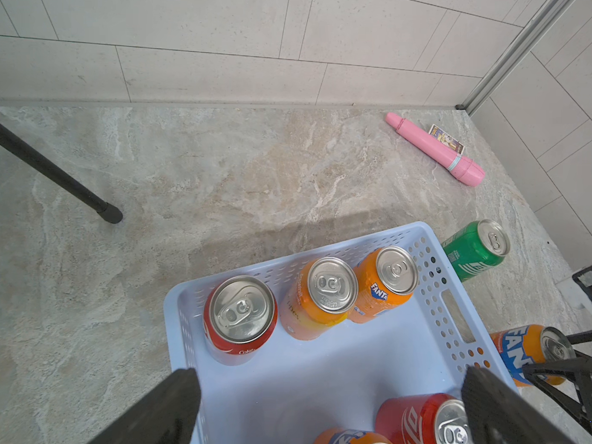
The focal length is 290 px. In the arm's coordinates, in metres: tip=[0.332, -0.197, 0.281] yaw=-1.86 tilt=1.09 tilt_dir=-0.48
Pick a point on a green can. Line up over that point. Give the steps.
Green can: pixel (476, 249)
Where the gripper would land: (249, 405)
Error right in the image ≈ 0.260 m
Error up in the image ≈ 0.164 m
Image right, in the arm's axes = (cos(yaw), sin(yaw)) = (cos(-1.86), sin(-1.86)) = (-0.285, -0.958)
Image up, in the arm's axes = (-sin(yaw), cos(yaw)) = (0.958, -0.285)
Move = error right × image right + error up × image up = 0.260 × (-0.285, -0.958) + 0.164 × (0.958, -0.285) = (0.083, -0.296) m
New position = tip + move = (0.332, -0.197) + (0.083, -0.296) = (0.415, -0.493) m
Length of the move = √(0.083² + (-0.296)²) = 0.307 m
Lined up before moving (within 0.02 m)? 0.307 ≥ 0.02, so no
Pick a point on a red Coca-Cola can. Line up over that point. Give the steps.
Red Coca-Cola can: pixel (240, 304)
Where the gripper would land: (249, 405)
Error right in the image ≈ -0.030 m
Error up in the image ≈ 0.064 m
Image right, in the arm's axes = (cos(yaw), sin(yaw)) = (cos(-1.86), sin(-1.86)) = (-0.285, -0.958)
Image up, in the arm's axes = (-sin(yaw), cos(yaw)) = (0.958, -0.285)
Move = error right × image right + error up × image up = -0.030 × (-0.285, -0.958) + 0.064 × (0.958, -0.285) = (0.070, 0.010) m
New position = tip + move = (0.332, -0.197) + (0.070, 0.010) = (0.402, -0.187) m
Length of the move = √(0.070² + 0.010²) = 0.071 m
Lined up before moving (within 0.02 m)? 0.071 ≥ 0.02, so no
